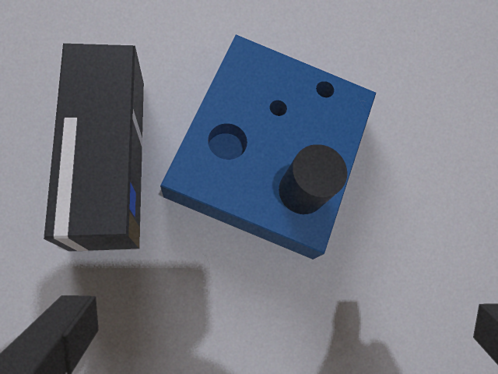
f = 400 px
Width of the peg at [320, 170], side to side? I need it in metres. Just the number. 0.02
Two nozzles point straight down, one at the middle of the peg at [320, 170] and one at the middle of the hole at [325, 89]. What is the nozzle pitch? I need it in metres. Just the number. 0.05
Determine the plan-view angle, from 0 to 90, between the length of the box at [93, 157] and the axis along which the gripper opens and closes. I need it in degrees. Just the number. 86
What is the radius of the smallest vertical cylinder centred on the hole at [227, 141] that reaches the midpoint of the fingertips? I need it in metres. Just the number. 0.07
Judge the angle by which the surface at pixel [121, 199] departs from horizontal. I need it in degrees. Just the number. 0
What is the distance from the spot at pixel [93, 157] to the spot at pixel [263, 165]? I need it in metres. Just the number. 0.07
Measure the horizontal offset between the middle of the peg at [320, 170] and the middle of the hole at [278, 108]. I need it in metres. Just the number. 0.04
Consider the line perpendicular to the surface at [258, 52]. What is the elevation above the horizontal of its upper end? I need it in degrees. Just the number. 90
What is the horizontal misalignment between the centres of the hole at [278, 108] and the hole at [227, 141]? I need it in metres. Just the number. 0.03
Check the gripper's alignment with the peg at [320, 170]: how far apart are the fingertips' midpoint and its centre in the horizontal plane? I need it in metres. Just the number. 0.05
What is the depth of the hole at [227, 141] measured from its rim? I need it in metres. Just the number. 0.01
